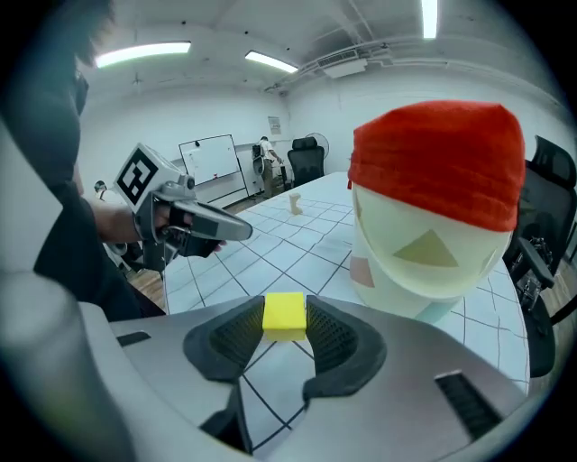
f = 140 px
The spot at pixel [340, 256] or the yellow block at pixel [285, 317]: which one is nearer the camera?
The yellow block at pixel [285, 317]

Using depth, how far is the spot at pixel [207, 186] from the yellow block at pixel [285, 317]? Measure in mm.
3422 millimeters

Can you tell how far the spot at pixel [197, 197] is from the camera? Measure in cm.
271.8 centimeters

